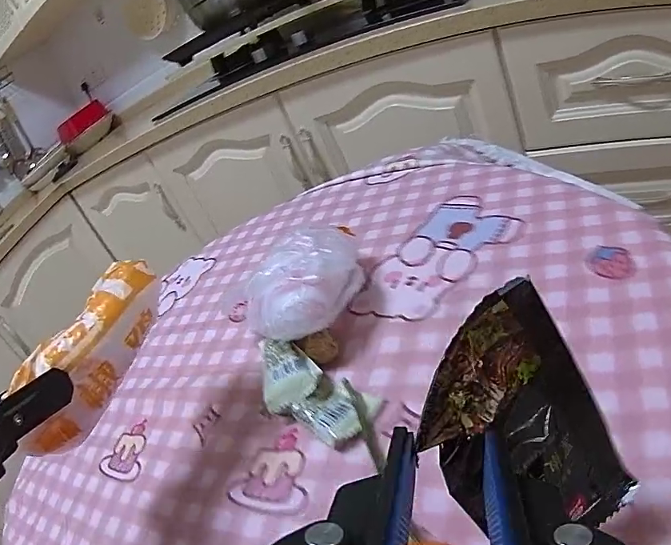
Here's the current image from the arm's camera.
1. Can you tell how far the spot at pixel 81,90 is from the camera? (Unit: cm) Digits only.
178.0
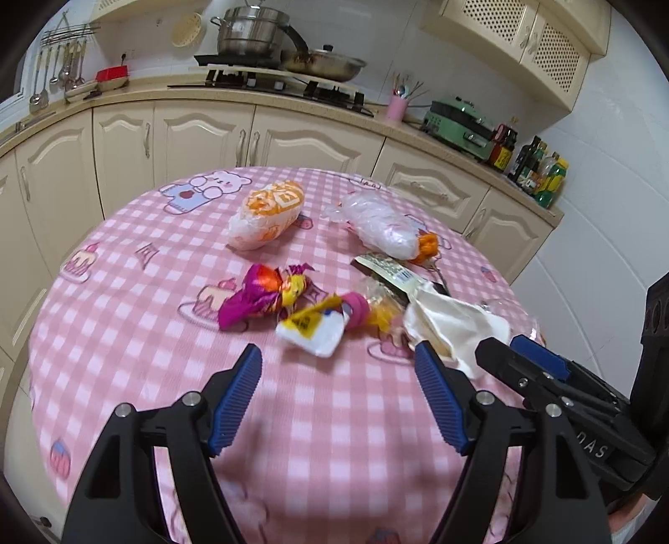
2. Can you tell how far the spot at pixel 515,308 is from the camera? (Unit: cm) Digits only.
29.9
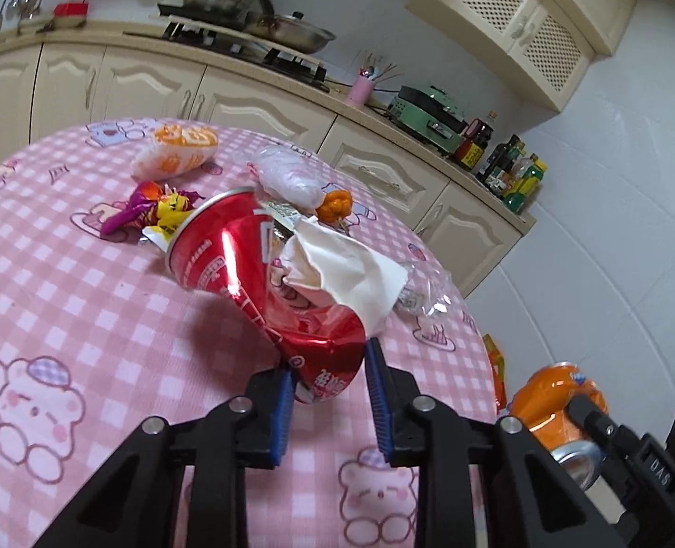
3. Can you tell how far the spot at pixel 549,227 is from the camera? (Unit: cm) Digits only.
86.8
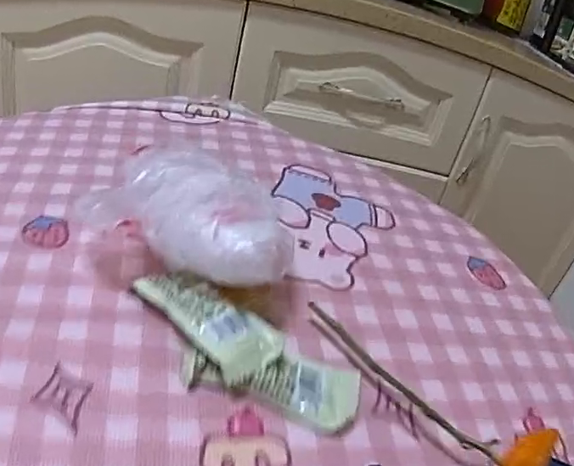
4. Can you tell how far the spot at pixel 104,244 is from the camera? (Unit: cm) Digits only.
26.7
